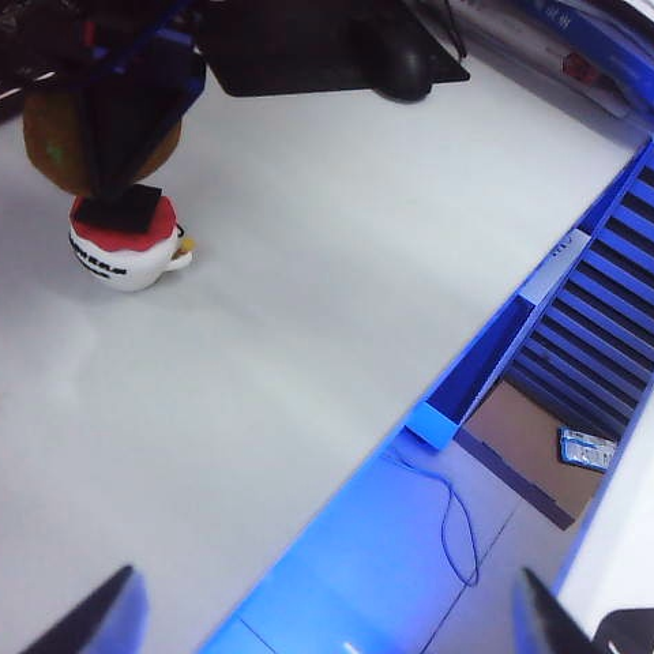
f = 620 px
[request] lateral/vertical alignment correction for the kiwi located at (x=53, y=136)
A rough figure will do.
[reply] 13 cm left; 2 cm up
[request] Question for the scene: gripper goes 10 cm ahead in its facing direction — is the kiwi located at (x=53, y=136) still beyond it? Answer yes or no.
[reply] Yes
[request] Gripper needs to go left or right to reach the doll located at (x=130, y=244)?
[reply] Left
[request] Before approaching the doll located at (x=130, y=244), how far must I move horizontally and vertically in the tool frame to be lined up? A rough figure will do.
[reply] 12 cm left; 4 cm down
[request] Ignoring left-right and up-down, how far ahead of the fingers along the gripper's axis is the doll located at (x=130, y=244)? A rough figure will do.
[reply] 23 cm
